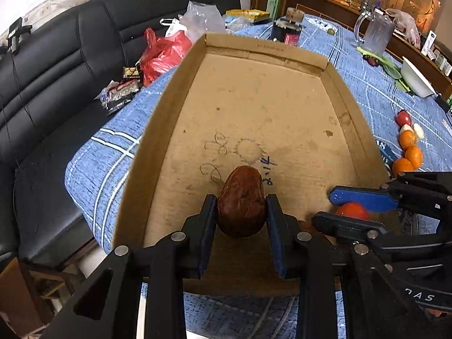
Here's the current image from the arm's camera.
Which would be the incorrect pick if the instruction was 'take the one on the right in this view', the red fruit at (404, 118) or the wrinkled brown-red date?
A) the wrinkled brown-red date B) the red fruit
A)
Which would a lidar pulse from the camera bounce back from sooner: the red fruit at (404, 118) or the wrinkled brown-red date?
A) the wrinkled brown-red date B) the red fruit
A)
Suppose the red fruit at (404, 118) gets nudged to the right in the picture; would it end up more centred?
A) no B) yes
A)
